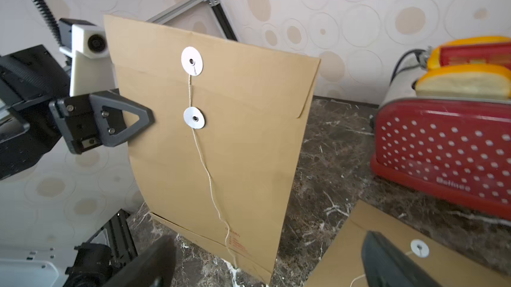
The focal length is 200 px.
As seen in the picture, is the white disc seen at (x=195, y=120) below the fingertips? no
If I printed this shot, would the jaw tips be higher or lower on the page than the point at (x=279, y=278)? higher
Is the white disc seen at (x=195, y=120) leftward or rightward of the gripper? left
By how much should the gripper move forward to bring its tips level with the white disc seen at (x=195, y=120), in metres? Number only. 0.141
